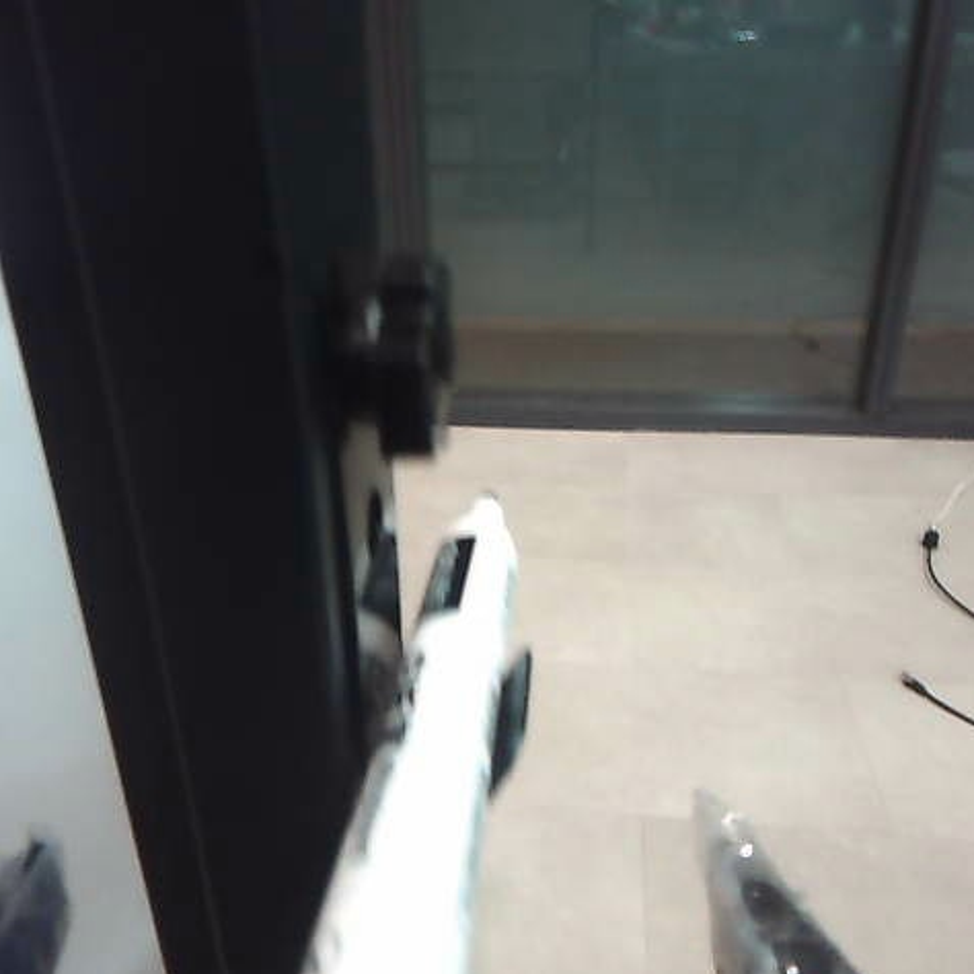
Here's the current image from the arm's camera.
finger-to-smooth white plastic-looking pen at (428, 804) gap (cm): 1.1
